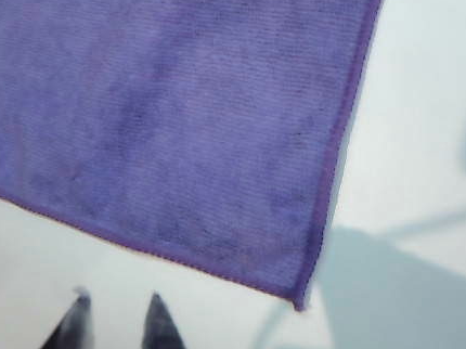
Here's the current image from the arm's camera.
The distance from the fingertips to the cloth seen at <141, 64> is 16.2 cm.
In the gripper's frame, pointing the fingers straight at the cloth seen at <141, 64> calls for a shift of 0.8 cm left and 3.0 cm down.
